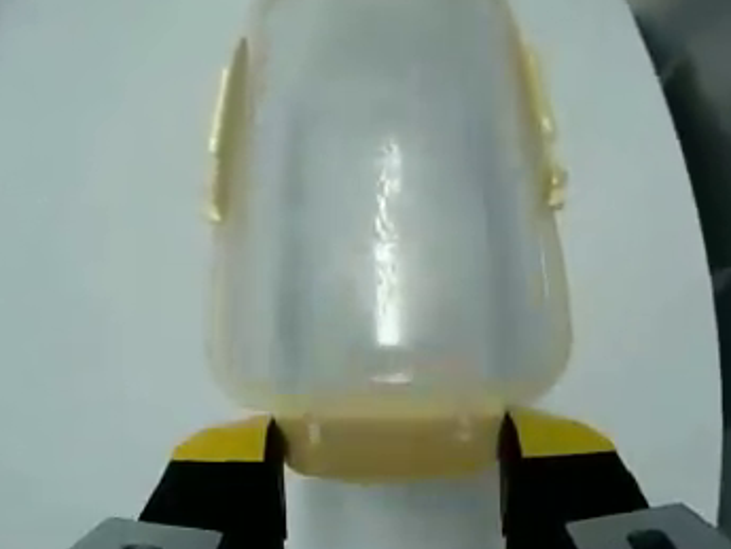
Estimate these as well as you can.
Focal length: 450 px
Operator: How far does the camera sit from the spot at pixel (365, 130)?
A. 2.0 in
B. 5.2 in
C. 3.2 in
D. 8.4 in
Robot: D. 8.4 in
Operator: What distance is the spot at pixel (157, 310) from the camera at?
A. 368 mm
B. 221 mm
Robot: B. 221 mm
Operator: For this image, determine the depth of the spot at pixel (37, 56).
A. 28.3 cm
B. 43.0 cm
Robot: A. 28.3 cm
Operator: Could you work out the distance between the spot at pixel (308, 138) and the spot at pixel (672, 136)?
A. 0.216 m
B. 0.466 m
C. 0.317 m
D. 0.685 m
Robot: A. 0.216 m
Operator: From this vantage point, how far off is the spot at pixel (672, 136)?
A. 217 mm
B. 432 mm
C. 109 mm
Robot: A. 217 mm
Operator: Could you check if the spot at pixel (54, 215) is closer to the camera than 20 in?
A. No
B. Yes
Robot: B. Yes
